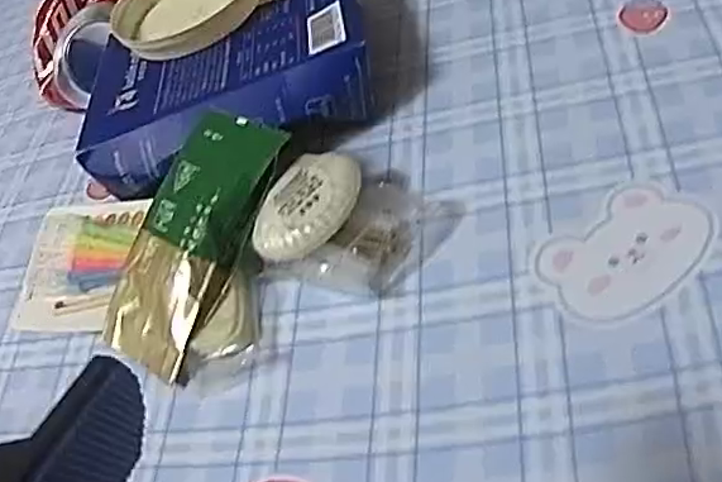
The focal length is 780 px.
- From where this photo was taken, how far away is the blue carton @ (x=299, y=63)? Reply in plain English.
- 34.5 centimeters or so.
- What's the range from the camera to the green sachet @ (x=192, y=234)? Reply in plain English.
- 29.9 centimeters or so.
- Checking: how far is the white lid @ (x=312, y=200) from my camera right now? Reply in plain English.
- Approximately 30.2 centimeters.
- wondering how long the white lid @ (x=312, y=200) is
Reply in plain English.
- I'd say 5.3 centimeters.
